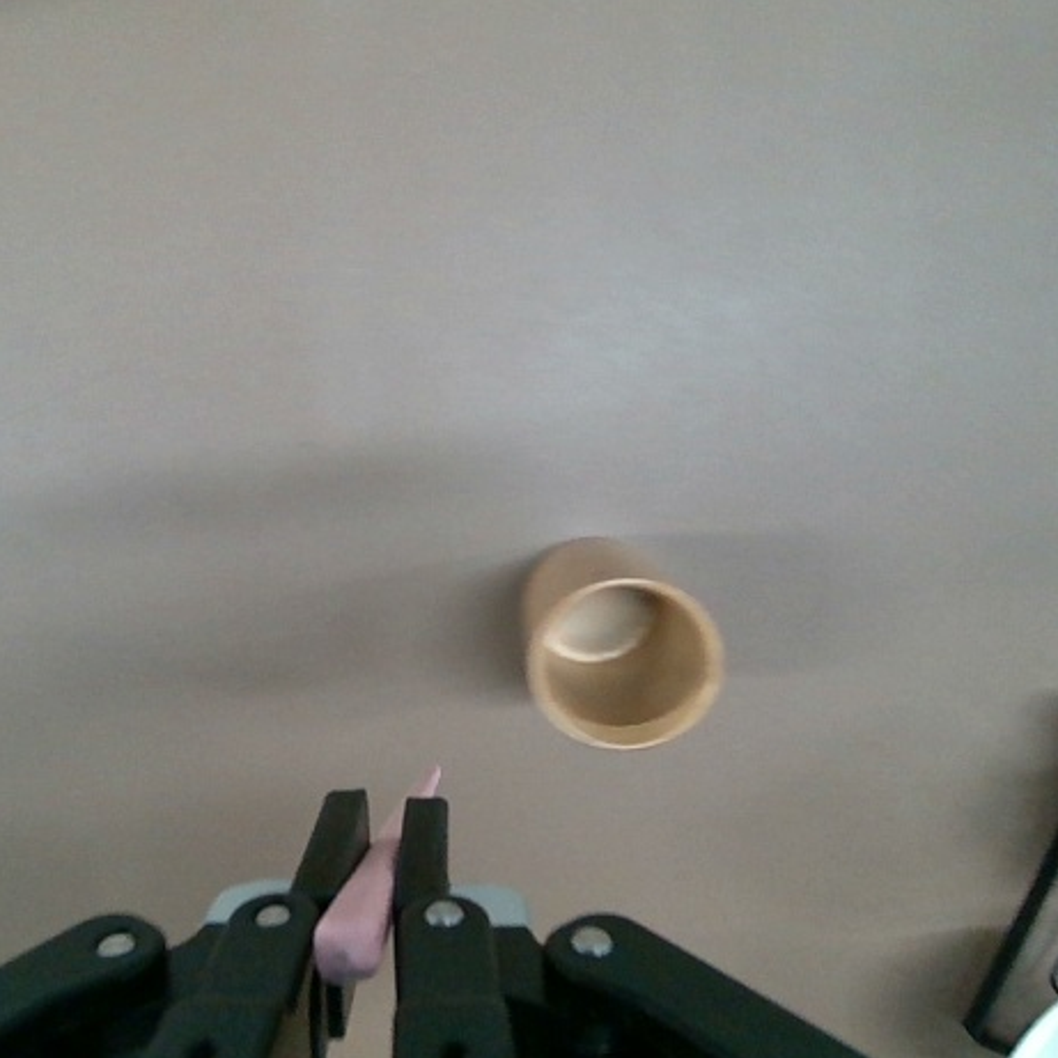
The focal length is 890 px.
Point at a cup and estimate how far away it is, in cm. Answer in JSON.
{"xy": [625, 650], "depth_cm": 50.2}
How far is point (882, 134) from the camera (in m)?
0.473
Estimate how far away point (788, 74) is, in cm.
47.2
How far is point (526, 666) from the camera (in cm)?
52.2
